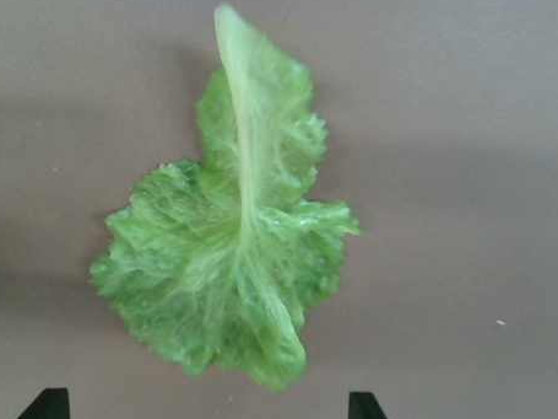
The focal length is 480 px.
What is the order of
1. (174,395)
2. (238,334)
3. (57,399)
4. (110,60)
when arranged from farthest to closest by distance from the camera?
(174,395)
(238,334)
(110,60)
(57,399)

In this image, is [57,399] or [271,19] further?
[271,19]

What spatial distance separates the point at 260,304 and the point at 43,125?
125 mm

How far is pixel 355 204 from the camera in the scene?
0.231 m

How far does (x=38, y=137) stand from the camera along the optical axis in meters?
0.204

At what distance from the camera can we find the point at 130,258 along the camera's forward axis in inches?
8.19

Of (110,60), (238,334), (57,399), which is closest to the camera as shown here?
(57,399)

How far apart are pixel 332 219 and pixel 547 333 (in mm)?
150

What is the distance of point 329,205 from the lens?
0.710 ft

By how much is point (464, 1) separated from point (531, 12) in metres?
0.031

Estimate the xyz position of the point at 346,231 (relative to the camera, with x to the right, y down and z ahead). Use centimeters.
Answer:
(3.1, 1.0, 22.2)

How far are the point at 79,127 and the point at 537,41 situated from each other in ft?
0.673

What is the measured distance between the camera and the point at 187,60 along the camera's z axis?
0.664 ft

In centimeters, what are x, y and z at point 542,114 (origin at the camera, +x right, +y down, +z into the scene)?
(12.1, -4.3, 22.9)

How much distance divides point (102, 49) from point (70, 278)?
0.355 feet

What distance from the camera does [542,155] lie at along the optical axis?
0.235m

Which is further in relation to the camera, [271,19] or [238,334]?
[238,334]

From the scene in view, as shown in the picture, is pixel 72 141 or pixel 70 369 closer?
pixel 72 141

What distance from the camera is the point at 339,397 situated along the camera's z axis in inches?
10.42

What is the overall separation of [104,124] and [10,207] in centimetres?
6.0

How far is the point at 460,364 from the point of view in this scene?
0.267 meters

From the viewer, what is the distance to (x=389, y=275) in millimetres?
245

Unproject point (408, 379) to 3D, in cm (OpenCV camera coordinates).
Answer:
(7.2, 9.5, 26.6)
